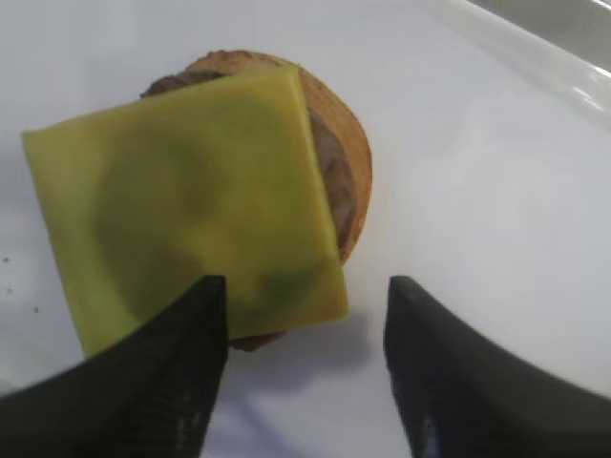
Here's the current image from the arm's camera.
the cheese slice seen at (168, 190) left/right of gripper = left
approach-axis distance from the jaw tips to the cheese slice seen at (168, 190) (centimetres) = 4
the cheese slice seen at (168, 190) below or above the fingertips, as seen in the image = above
